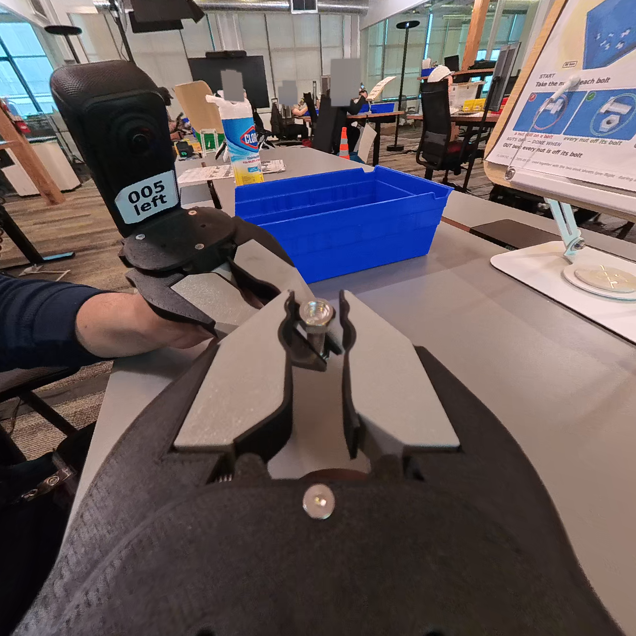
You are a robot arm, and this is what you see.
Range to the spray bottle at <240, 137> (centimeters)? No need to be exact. 70
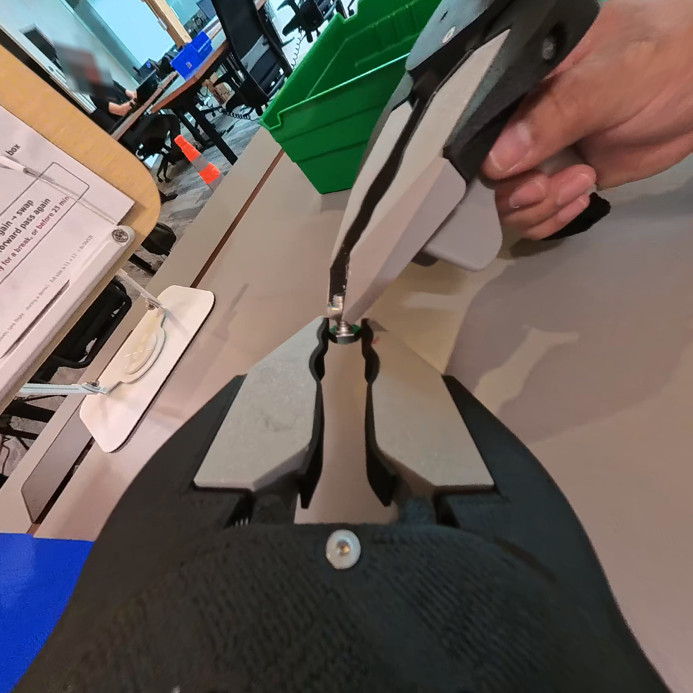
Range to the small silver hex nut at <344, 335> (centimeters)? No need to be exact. 13
